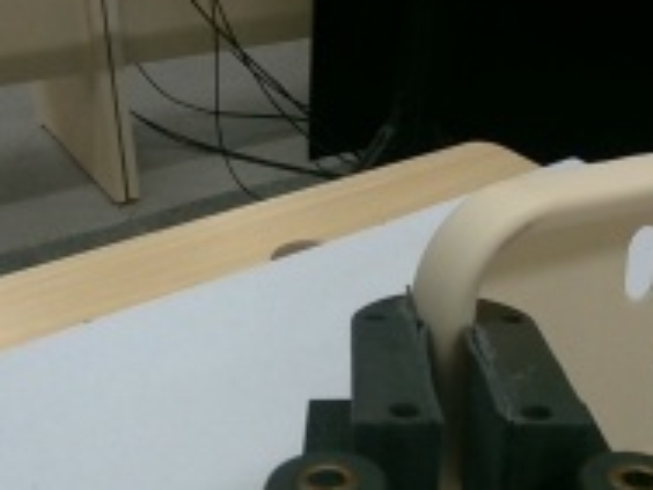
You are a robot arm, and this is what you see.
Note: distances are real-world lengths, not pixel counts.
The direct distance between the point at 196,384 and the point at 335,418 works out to 11.3 in.
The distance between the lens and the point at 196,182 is 76.6 in.
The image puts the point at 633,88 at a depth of 44.7 in.
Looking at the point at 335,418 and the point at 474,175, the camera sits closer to the point at 335,418.
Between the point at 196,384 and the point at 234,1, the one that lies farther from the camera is the point at 234,1.
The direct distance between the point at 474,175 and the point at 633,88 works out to 25.6 in.
